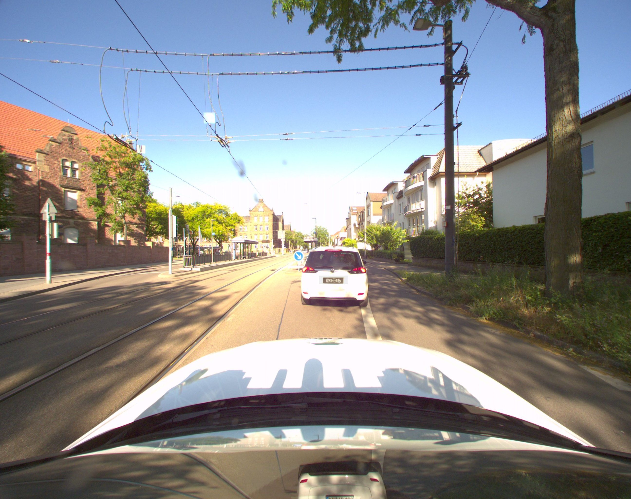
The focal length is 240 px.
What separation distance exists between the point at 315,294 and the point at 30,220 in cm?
4104

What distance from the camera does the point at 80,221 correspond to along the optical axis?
31331 mm

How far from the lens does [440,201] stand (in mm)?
23557

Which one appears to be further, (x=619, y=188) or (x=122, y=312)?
(x=619, y=188)

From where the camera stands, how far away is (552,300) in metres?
4.54

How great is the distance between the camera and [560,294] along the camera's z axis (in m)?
4.56

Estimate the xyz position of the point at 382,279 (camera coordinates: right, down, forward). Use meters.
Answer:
(3.18, 1.59, 12.10)

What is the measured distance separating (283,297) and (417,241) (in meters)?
13.5

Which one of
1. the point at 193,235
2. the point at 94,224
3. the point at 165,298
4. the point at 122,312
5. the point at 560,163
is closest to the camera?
the point at 560,163

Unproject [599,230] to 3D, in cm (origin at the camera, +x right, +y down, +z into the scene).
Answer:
(782, -49, 659)

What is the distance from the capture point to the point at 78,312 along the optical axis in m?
6.21

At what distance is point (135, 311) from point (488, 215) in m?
23.9

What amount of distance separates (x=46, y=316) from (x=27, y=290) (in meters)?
5.94

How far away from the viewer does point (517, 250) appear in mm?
9330

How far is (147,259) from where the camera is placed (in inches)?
1138

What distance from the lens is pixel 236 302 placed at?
6988 millimetres

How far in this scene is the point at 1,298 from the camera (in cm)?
794

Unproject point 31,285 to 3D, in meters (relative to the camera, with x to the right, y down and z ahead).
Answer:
(-13.02, 1.68, 10.65)

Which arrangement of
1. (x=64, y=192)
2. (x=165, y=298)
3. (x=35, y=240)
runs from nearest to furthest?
(x=165, y=298) < (x=35, y=240) < (x=64, y=192)

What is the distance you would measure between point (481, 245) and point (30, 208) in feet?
149

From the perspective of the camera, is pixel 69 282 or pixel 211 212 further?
pixel 211 212

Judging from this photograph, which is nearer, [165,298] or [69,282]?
[165,298]

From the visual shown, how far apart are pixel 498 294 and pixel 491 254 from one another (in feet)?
21.0
